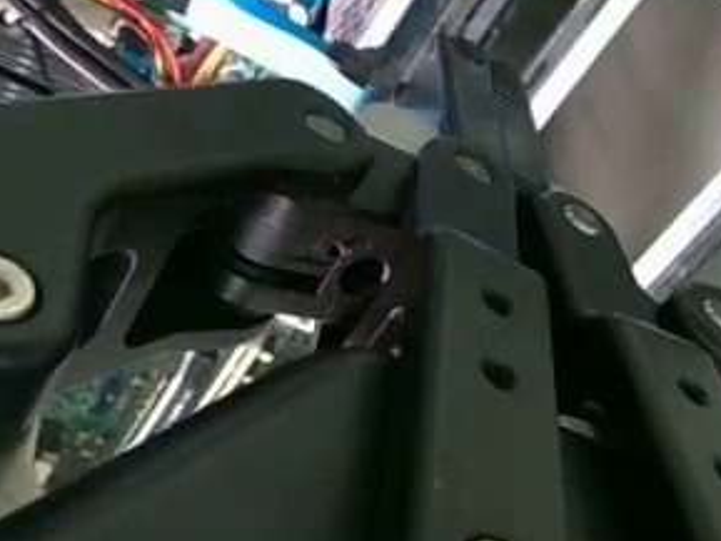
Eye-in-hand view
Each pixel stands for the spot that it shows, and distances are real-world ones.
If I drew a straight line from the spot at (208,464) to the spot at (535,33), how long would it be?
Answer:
0.151 meters
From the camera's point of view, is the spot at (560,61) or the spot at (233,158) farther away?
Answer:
the spot at (560,61)
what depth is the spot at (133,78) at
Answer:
0.298 meters
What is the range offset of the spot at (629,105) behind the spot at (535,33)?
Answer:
0.104 meters
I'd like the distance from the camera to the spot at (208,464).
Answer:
0.074 meters
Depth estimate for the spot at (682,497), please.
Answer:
0.083 meters
